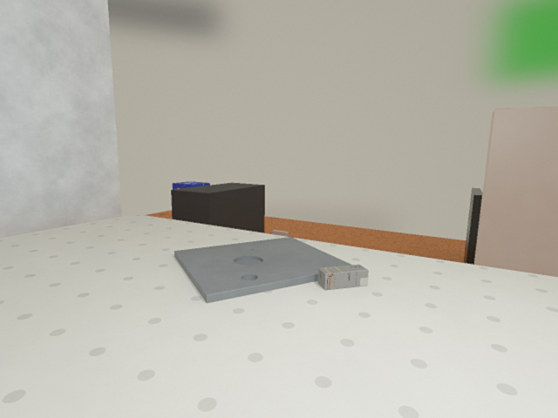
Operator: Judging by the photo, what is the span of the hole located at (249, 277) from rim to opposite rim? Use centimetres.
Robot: 2
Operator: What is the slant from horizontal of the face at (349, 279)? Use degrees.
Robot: 90
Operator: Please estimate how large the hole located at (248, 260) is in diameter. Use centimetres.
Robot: 4
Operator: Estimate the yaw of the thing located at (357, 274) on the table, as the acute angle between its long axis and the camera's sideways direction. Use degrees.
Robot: 16
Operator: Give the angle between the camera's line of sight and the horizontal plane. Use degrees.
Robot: 10
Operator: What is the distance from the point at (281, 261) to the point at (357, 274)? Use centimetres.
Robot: 10
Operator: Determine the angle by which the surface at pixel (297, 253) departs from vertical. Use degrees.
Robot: 90
